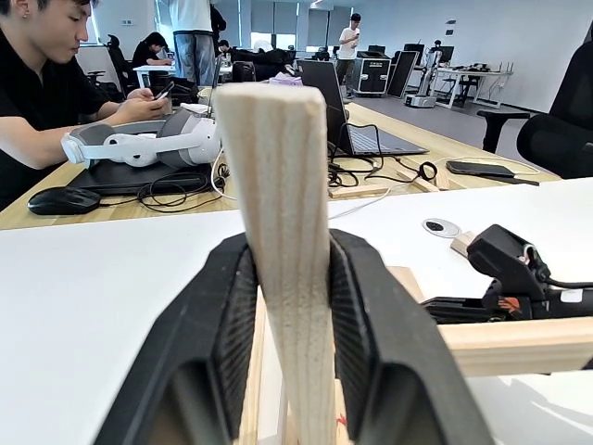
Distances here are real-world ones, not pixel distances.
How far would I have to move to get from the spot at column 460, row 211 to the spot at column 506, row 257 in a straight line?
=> Close to 32.5cm.
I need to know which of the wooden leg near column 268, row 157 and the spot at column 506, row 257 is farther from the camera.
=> The spot at column 506, row 257 is deeper.
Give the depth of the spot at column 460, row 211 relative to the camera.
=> 47.4cm, roughly.
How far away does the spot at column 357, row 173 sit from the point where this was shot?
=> Roughly 56.6cm from the viewpoint.
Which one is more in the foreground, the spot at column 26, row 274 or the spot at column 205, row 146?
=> The spot at column 26, row 274 sits closer.
